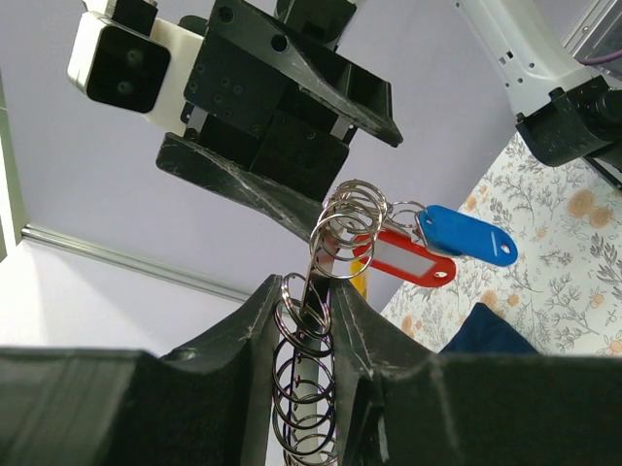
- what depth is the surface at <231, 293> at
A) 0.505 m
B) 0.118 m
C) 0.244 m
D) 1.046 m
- D) 1.046 m
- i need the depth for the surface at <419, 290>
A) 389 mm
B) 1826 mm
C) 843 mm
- C) 843 mm
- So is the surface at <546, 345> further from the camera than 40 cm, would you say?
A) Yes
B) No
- A) Yes
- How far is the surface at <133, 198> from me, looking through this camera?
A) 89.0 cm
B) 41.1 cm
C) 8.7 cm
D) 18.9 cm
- A) 89.0 cm
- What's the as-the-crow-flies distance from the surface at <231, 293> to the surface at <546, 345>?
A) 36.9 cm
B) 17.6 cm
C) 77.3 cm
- C) 77.3 cm
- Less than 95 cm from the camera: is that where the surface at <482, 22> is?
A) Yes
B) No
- A) Yes
